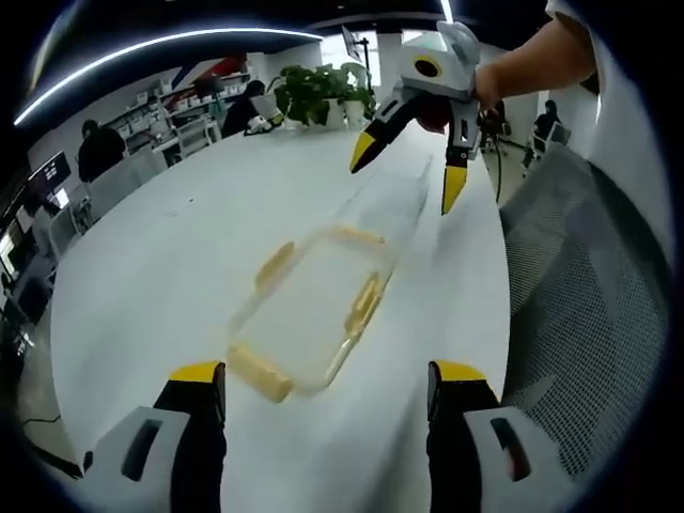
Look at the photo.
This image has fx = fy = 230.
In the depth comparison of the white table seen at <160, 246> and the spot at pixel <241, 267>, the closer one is the spot at pixel <241, 267>.
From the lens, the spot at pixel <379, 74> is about 366.8 centimeters away.
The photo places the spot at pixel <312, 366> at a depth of 16.8 centimeters.
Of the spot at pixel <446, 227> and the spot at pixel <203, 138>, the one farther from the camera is the spot at pixel <203, 138>.
